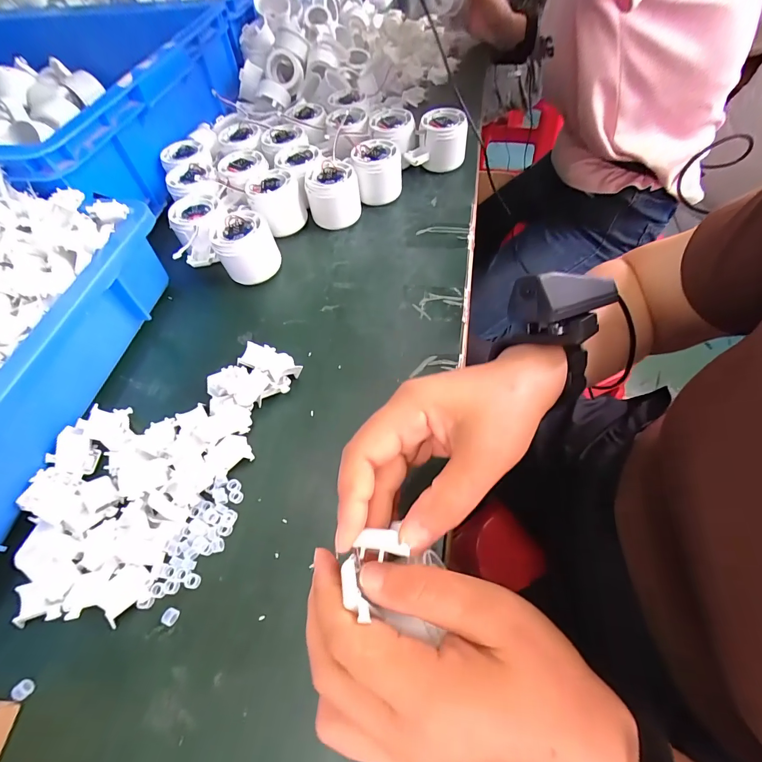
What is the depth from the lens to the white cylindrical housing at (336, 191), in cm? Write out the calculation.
Opposite edges: (332, 160), (332, 231)
True span parallel to the image plane ≈ 8.1 cm
Apparent span = 231 - 160 = 71 px
Focal length ≈ 370 px
Depth = focal length * true span / apparent span = 370 * 8.1 / 71 = 42.2 cm
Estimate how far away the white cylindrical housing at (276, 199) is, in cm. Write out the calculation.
Opposite edges: (262, 174), (297, 232)
True span parallel to the image plane ≈ 7.8 cm
Apparent span = sqrt((297 - 262)^2 + (232 - 174)^2) = 68 px
Depth = focal length * true span / apparent span = 370 * 7.8 / 68 = 42.4 cm
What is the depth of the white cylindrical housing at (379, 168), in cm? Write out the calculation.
Opposite edges: (376, 139), (376, 206)
True span parallel to the image plane ≈ 8.1 cm
Apparent span = 206 - 139 = 67 px
Depth = focal length * true span / apparent span = 370 * 8.1 / 67 = 44.7 cm
